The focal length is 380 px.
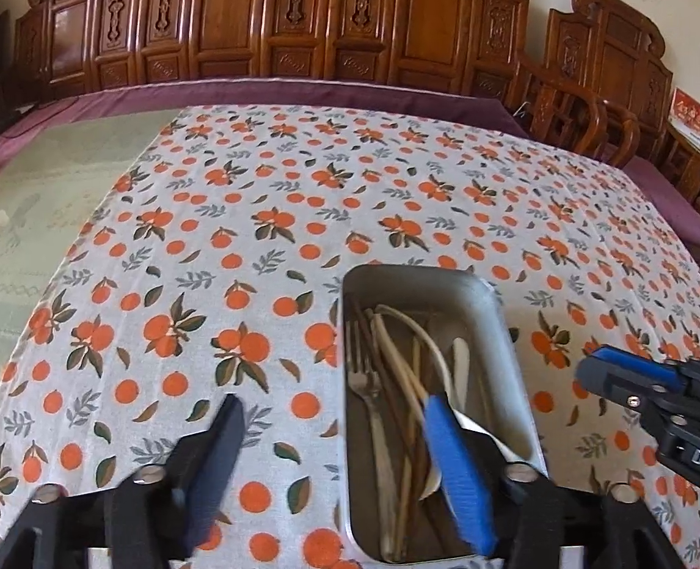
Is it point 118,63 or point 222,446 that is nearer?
point 222,446

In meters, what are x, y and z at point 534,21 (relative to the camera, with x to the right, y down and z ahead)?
(0.706, -1.008, 1.038)

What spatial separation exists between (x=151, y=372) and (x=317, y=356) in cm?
13.4

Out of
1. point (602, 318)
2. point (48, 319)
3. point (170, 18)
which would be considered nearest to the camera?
point (48, 319)

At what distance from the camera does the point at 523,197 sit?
19.92 inches

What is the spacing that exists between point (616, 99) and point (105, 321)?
1.772m

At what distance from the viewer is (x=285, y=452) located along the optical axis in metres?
0.232

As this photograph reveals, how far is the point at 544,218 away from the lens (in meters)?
0.476

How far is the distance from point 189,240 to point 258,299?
11.5 centimetres

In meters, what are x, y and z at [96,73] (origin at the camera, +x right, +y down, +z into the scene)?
(-0.986, -0.859, 1.058)

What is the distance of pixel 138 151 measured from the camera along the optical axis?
1.639ft

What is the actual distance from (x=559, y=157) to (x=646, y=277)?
341mm

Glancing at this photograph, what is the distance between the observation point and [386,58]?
1124 millimetres

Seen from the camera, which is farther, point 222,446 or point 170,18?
point 170,18

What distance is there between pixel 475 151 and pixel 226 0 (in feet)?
3.496

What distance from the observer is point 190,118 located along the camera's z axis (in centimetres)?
58.9

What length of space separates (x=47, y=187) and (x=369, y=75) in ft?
3.514

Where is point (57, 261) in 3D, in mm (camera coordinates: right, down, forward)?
(-326, -31, 327)

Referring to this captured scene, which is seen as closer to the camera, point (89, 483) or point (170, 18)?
point (89, 483)

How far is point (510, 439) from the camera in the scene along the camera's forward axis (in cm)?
23.0

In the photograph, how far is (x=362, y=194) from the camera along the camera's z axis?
0.452 metres

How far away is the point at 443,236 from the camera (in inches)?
16.23

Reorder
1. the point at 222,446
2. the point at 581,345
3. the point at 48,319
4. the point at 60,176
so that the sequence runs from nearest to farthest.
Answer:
the point at 222,446 < the point at 48,319 < the point at 581,345 < the point at 60,176
